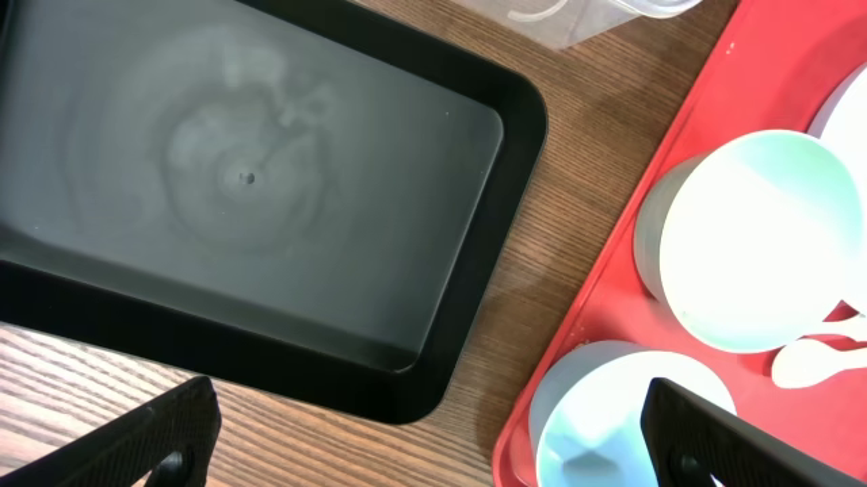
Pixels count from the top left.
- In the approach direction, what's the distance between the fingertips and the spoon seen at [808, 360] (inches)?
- About 6.2 in
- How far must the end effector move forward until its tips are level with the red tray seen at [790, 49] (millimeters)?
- About 218 mm
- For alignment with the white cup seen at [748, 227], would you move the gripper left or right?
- Right
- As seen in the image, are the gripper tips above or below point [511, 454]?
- Above
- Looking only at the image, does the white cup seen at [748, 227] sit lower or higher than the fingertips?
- Higher
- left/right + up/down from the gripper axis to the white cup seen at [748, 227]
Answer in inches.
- Right by 7.8 in; down by 1.5 in
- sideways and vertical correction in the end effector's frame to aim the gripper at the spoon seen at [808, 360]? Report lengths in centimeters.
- Right by 25.2 cm; down by 12.7 cm
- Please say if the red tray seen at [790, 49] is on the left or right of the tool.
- Right
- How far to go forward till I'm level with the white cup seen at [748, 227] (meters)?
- About 0.180 m
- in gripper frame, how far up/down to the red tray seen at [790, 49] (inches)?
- Up by 2.5 in
